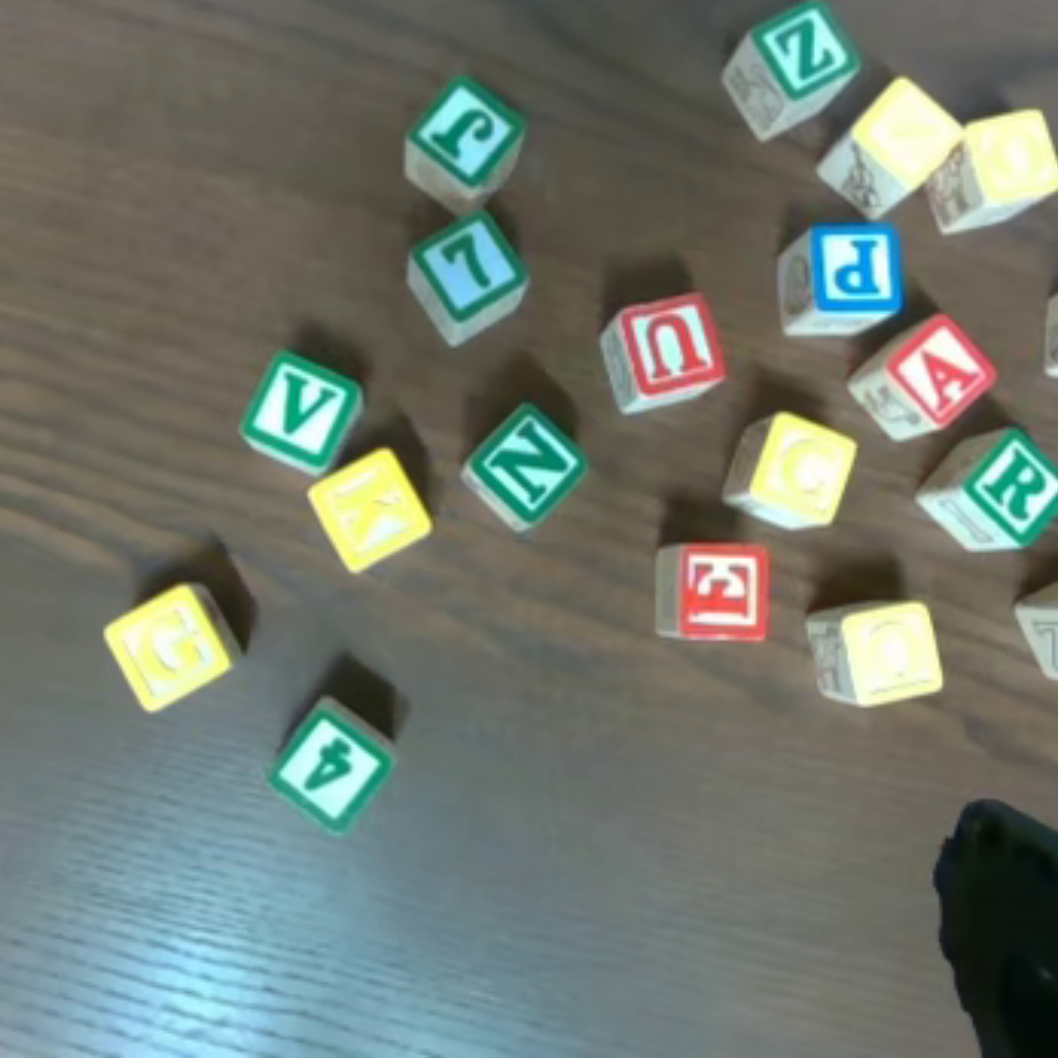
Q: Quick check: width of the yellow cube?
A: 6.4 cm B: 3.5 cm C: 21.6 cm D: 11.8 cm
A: B: 3.5 cm
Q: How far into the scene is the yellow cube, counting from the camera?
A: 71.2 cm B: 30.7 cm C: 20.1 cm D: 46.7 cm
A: B: 30.7 cm
